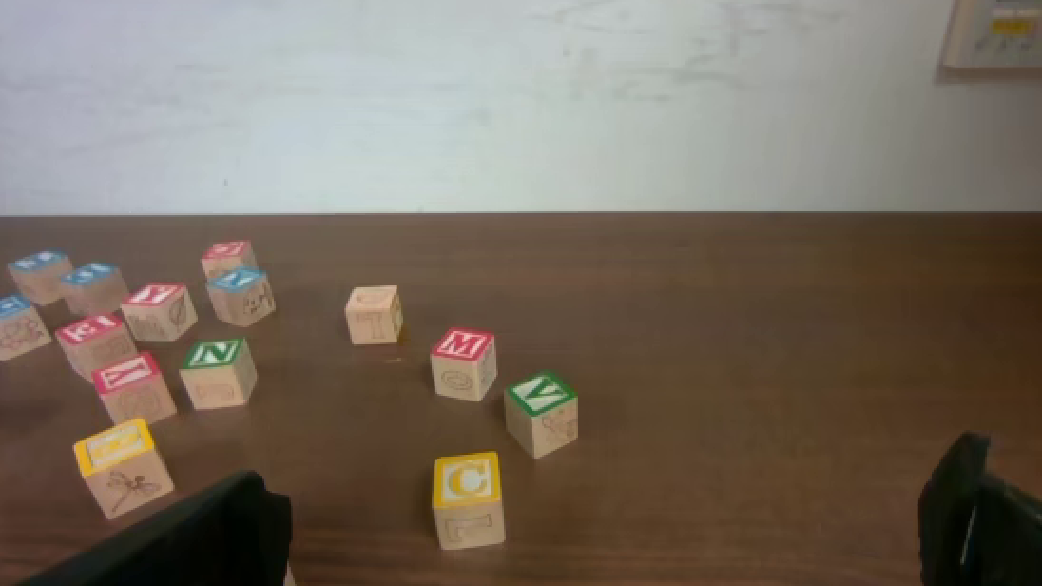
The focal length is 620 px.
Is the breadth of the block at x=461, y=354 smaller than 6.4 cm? yes
